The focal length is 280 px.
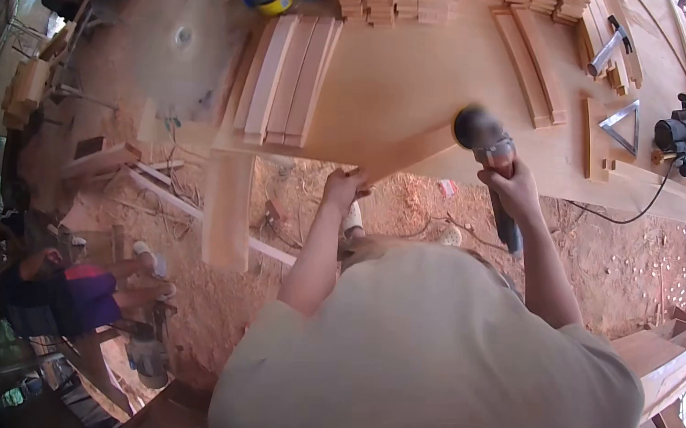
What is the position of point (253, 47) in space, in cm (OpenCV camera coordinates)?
(-27.0, -46.9, 67.2)

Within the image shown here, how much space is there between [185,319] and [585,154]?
210.4cm

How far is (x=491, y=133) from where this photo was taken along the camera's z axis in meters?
0.425

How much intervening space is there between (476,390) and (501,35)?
77.6 cm

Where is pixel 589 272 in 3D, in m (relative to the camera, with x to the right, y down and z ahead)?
(1.418, 0.391, 1.133)

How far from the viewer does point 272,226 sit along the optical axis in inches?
58.13

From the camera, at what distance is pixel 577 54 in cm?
46.3

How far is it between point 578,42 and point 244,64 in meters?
0.969

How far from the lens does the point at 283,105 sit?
61.4cm

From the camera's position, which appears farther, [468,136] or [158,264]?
[158,264]

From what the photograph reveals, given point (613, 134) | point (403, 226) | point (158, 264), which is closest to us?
point (613, 134)

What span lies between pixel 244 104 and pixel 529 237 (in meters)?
0.672

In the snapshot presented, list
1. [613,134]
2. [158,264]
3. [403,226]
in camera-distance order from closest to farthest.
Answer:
1. [613,134]
2. [403,226]
3. [158,264]

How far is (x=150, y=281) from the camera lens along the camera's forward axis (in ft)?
5.054

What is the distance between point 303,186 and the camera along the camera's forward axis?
1.450 m

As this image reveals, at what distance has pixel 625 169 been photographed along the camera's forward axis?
17.60 inches

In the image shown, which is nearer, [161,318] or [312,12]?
[312,12]

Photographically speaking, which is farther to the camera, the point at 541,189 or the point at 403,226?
the point at 403,226

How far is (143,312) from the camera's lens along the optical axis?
1439 mm

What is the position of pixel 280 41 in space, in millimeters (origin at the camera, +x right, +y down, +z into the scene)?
(-168, -430, 597)

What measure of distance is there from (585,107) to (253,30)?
957 millimetres

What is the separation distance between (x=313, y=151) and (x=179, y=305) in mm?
1543

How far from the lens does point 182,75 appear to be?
570mm
